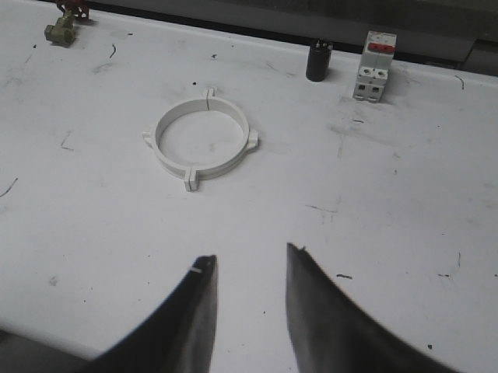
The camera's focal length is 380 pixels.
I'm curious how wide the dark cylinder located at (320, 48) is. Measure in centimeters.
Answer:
around 2.7 centimeters
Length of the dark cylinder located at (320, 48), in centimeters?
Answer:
around 5.5 centimeters
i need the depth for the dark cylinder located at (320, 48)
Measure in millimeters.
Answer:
around 509 millimeters
